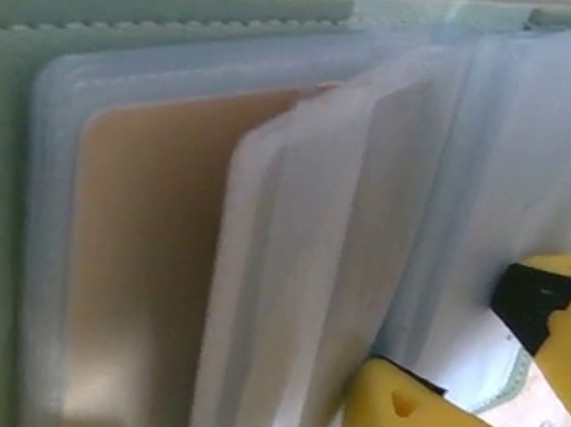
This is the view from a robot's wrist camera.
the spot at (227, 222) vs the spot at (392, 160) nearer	The spot at (227, 222)
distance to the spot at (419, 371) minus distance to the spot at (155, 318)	5.9 centimetres
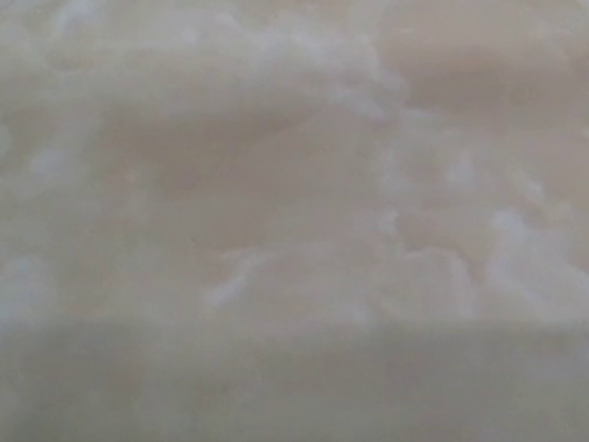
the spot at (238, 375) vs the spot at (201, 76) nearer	The spot at (238, 375)
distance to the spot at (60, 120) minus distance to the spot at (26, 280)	2.7 centimetres
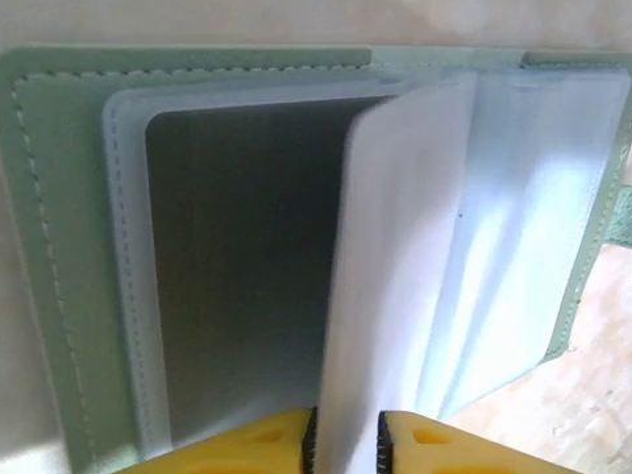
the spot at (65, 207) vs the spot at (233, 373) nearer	The spot at (65, 207)
